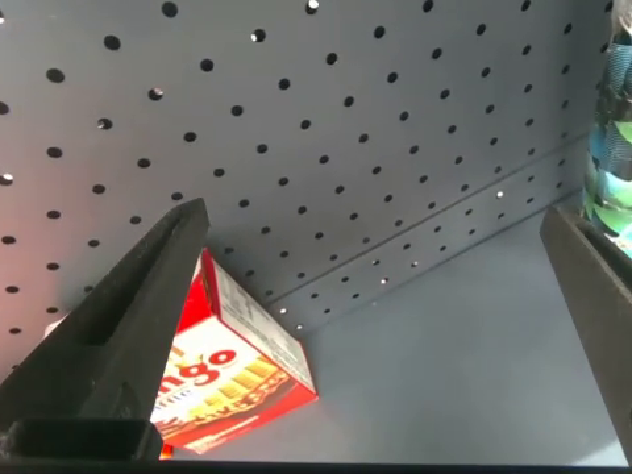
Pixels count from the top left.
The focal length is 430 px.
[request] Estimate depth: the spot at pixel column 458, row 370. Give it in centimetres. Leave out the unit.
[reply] 27.9
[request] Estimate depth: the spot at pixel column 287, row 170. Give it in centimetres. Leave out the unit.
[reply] 23.3
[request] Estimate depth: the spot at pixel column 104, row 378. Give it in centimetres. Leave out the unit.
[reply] 7.6
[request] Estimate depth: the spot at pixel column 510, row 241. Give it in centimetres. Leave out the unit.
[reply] 32.1
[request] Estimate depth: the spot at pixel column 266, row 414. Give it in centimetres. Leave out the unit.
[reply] 29.1
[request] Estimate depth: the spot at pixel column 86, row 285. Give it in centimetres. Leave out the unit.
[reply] 24.1
